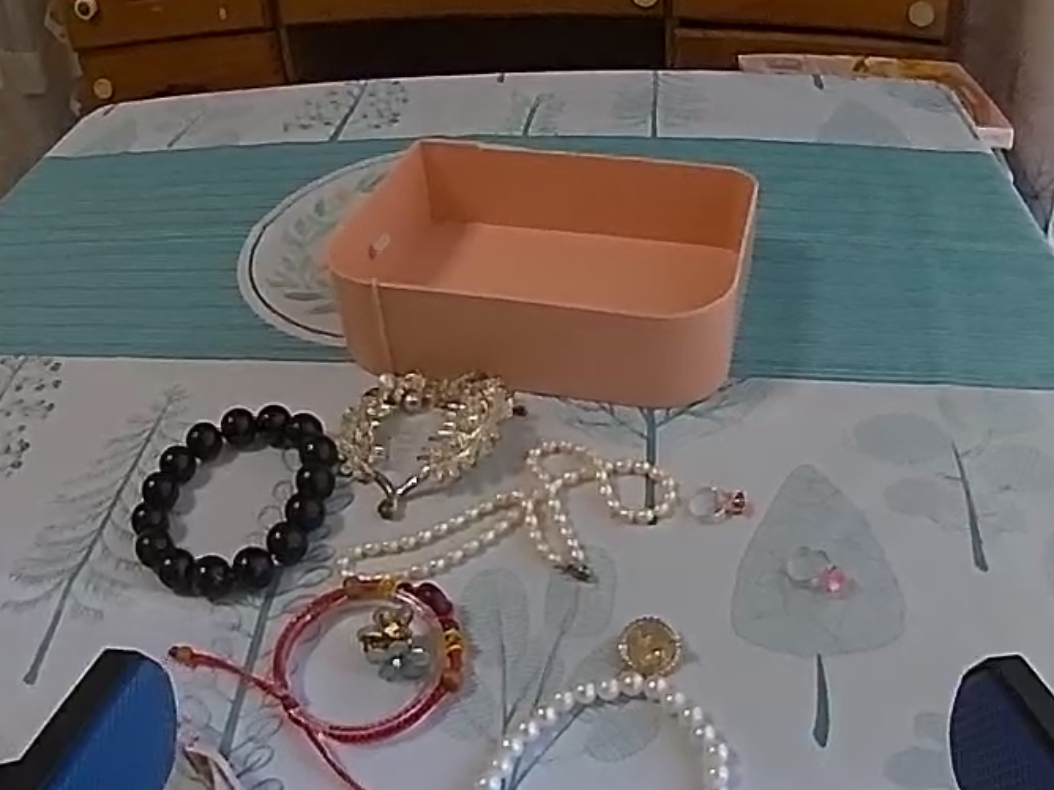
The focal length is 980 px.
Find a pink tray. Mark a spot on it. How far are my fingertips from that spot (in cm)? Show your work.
Where the fingertips would meet: at (561, 657), depth: about 12.9 cm
Pink tray: at (595, 325), depth: about 43.1 cm
Ahead = object depth - fingertip depth = 43.1 - 12.9 = 30.2 cm
Right of the fingertips: about 1.7 cm
Down from the fingertips: about -6.4 cm
Straight-line distance = sqrt(ahead^2 + right^2 + down^2) = sqrt(30.2^2 + 1.7^2 + (-6.4)^2) = 30.9 cm
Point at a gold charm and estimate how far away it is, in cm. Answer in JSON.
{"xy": [647, 645], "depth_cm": 35.4}
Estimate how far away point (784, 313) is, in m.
0.498
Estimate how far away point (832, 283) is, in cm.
51.7
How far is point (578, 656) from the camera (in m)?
0.354
